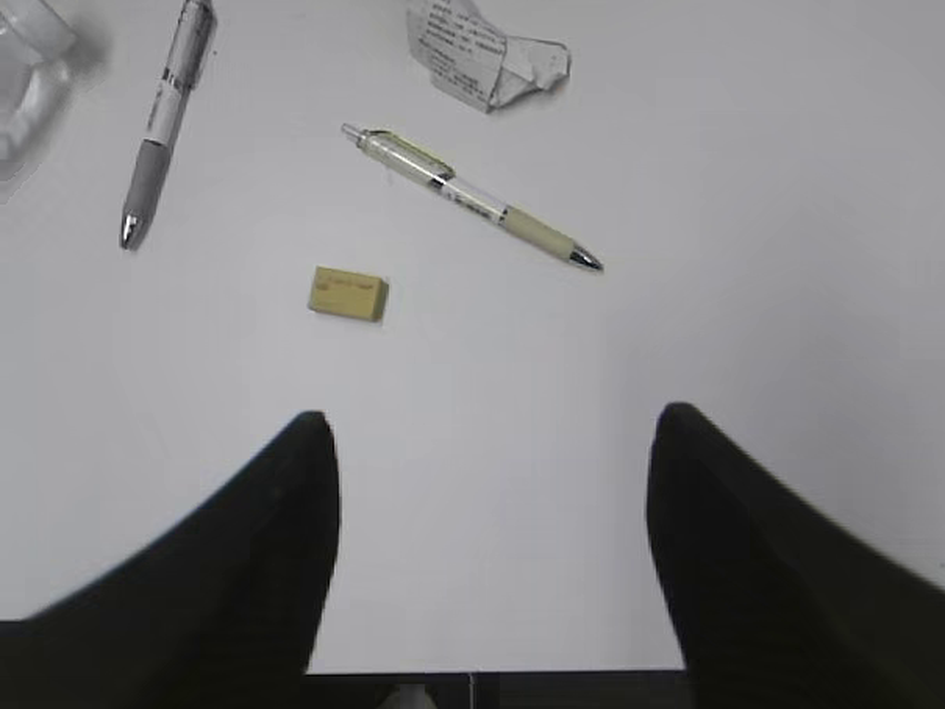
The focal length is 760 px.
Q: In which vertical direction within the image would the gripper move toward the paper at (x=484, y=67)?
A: Up
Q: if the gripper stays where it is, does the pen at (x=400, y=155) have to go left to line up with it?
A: No
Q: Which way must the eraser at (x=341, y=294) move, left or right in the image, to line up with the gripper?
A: Right
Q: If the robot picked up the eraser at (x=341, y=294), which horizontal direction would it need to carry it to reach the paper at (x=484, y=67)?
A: Right
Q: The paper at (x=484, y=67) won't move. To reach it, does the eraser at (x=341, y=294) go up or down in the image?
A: Up
